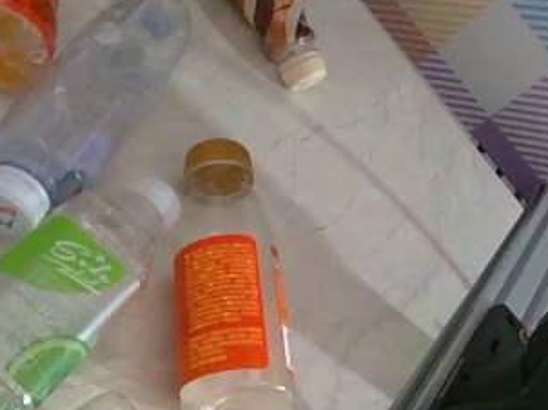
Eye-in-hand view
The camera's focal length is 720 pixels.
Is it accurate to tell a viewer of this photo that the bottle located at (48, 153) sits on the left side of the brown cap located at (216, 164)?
yes
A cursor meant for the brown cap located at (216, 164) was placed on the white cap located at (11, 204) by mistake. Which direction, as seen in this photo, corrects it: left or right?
right
